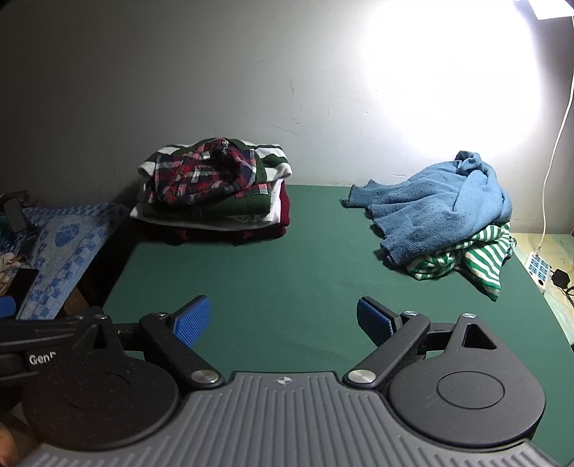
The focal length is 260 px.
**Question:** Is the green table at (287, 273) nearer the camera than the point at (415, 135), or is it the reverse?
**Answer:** the green table at (287, 273)

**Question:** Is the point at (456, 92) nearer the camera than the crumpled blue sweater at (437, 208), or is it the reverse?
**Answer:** the crumpled blue sweater at (437, 208)

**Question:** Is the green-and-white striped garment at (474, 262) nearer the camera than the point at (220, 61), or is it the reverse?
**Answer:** the green-and-white striped garment at (474, 262)

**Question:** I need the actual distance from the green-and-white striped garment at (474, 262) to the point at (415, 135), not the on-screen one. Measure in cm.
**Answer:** roughly 32.0 cm

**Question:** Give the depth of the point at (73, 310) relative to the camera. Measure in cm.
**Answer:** roughly 45.7 cm

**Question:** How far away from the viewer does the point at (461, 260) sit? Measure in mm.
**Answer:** roughly 372 mm

